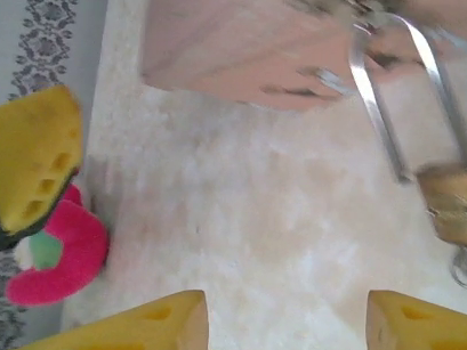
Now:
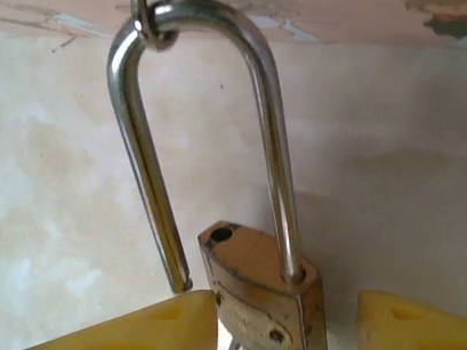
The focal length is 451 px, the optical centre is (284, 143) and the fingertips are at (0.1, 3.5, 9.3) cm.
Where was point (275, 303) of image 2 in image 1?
[459, 183]
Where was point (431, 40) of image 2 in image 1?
out of view
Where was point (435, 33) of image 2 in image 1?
out of view
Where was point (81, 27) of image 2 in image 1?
[333, 85]
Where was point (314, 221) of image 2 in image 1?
out of view
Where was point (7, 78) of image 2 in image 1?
[291, 141]
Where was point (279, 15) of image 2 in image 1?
[437, 26]
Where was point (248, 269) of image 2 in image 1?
[441, 175]
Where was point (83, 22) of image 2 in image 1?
[335, 77]
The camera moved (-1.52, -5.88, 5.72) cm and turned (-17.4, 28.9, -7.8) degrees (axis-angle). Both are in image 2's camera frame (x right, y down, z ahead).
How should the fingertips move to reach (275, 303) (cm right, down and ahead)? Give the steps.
Match in image 1: (459, 183)
Lens distortion: small
Without the rotation = (459, 183) rotated by (17.4, -28.9, 7.8) degrees = (226, 51)
Shift in y = 51 - 303 = -252 px
Pixels from centre = 51 - 143 = -92 px
Depth = (focal length · move down - pixels from centre · move ahead) / shift = (451 · (-5.88) - (-92) · 5.72) / (-252) = (-2651.88 - (-526.24)) / (-252) = -2125.64 / (-252) = 8.4 cm
Right of the camera = (x - centre x) · depth / focal length = (275 - 284) · 8.4 / 451 = -0.2 cm
Down from the camera = (y - centre y) · depth / focal length = (303 - 143) · 8.4 / 451 = 3.0 cm
Offset = (right, down, depth) - fingertips = (-0.2, 3.0, 8.4) - (0.1, 3.5, 9.3) = (-0.3, -0.5, -0.9) cm
Would closing now pinch that exact spot? yes
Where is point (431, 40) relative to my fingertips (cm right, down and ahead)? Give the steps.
Match in image 1: out of view, so can't triangulate
Depth by eye ≈ 9.1 cm
Right of the camera = (x - centre x) · depth / focal length = (431 - 284) · 9.1 / 451 = 3.0 cm
Down from the camera = (y - centre y) · depth / focal length = (40 - 143) · 9.1 / 451 = -2.1 cm
Offset = (right, down, depth) - fingertips = (3.0, -2.1, 9.1) - (0.1, 3.5, 9.3) = (2.9, -5.6, -0.2) cm
Would closing now pinch that exact spot? no
